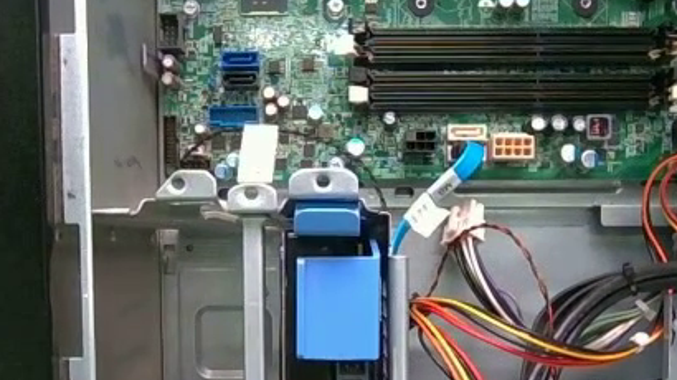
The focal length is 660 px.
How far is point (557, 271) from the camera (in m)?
0.312
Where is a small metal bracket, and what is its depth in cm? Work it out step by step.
Position in the image: (187, 185)
Edge pixels: (160, 185), (215, 185)
Apparent size = 215 − 160 = 55 px
Real size ≈ 1.4 cm
Depth = focal length × real size / apparent size = 660 × 1.4 / 55 = 16.8 cm
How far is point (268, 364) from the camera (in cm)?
17.1
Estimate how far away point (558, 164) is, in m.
0.298
